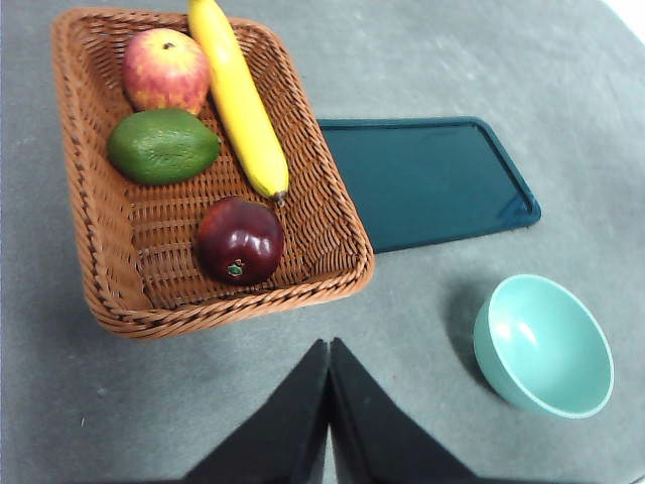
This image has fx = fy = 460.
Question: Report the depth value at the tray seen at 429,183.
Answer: Around 50.3 cm

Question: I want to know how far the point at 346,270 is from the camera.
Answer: Around 33.9 cm

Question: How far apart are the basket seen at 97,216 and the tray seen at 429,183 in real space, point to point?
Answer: Around 33.7 cm

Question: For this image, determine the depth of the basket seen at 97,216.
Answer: Around 29.2 cm

